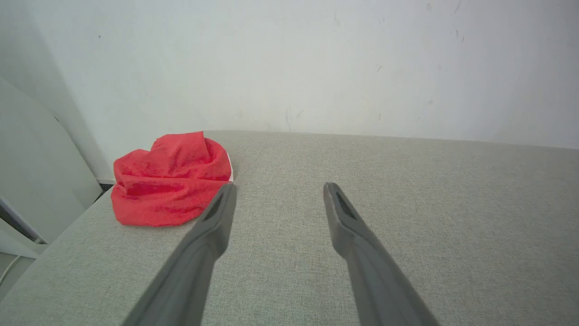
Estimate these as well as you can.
Question: How far away from the viewer does the garment at (172, 185) sit? A rough figure will do. Tell me briefly.
Answer: About 28 cm from the camera.

Question: is the point at (447, 172) behind the point at (209, 71) depth-wise
Yes or no?
Answer: no

Question: Depth-wise, how much farther is the point at (413, 104) than the point at (253, 268)? A rough figure will do. Tell me briefly.
Answer: 36 cm, approximately.

Question: How much is the distance from the garment at (172, 185) to the point at (252, 184)? A rough figure will do. Answer in a sentence.
Answer: That's roughly 11 cm.

Question: What depth would a depth sensor at the camera report for the point at (287, 39)? A rough figure will do. Tell me briefly.
Answer: Estimated at 55 cm.

Question: Hey, which is nearer the camera, the point at (252, 184) or the point at (210, 215)? Tell me briefly.
Answer: The point at (210, 215), it seems.

Question: Kindly provide the distance between the point at (253, 268) and the point at (210, 215). A rough figure will do. Tell me briefly.
Answer: Estimated: 18 cm.

